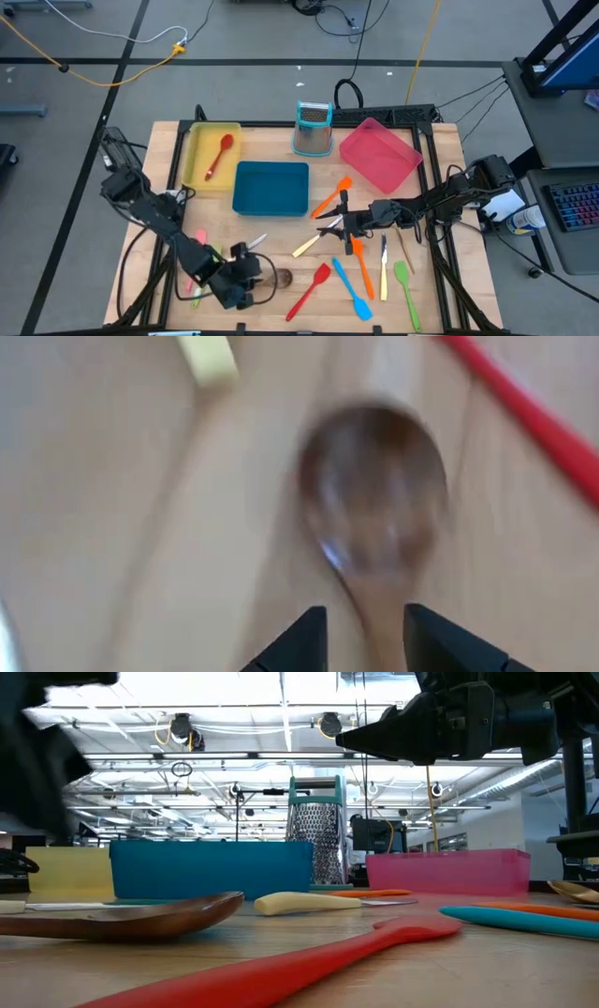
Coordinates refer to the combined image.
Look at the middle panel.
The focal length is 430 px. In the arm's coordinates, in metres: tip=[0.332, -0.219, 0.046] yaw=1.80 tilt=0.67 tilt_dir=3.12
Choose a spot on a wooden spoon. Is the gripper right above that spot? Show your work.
Wooden spoon: at (374, 501)
Where the gripper would land: (320, 639)
Offset right in the image ≈ 0.020 m
Offset up in the image ≈ 0.053 m
Image right, in the arm's axes = (cos(yaw), sin(yaw)) = (cos(1.80), sin(1.80)) = (-0.227, 0.974)
Image up, in the arm's axes = (-sin(yaw), cos(yaw)) = (-0.974, -0.227)
Move = offset right × image right + offset up × image up = 0.020 × (-0.227, 0.974) + 0.053 × (-0.974, -0.227) = (-0.056, 0.007) m
New position = tip + move = (0.332, -0.219) + (-0.056, 0.007) = (0.276, -0.212) m
Length of the move = √((-0.056)² + 0.007²) = 0.056 m
Lined up (within 0.02 m)? 0.056 ≥ 0.02, so no
